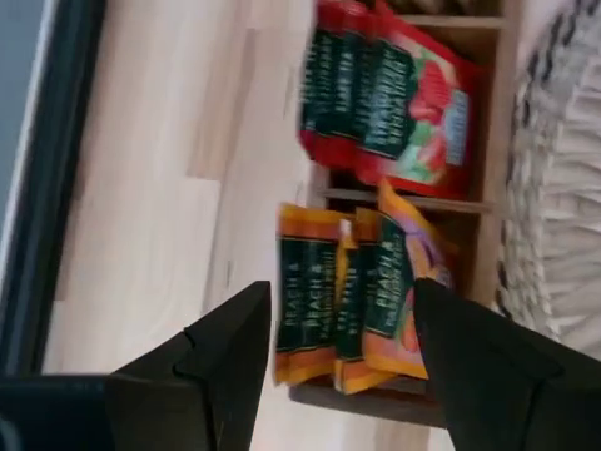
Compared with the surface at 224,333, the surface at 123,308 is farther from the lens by 6 inches.
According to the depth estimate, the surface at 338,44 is 6 inches from the camera.
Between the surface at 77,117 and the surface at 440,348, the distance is 10 inches.
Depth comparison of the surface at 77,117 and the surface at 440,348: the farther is the surface at 77,117.
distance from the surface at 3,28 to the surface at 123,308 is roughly 8 inches
